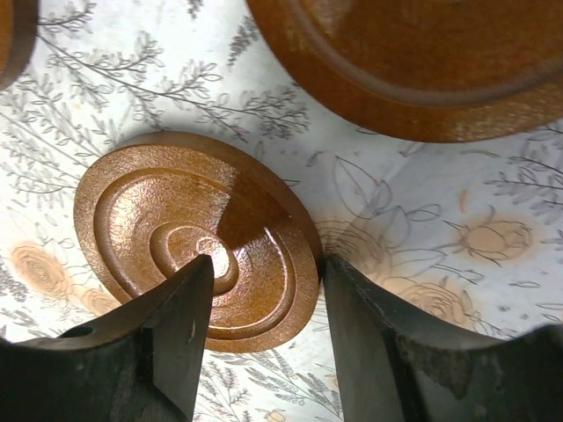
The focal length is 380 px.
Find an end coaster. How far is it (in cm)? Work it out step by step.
Location: (179, 200)
Opposite edges: (83, 175), (316, 298)
Apparent size = sqrt((316 - 83)^2 + (298 - 175)^2) = 263 px
Actual size: about 10.6 cm
Depth = focal length * actual size / apparent size = 380 * 10.6 / 263 = 15.3 cm
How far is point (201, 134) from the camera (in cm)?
13.8
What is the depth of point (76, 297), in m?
0.221
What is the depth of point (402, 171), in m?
0.123
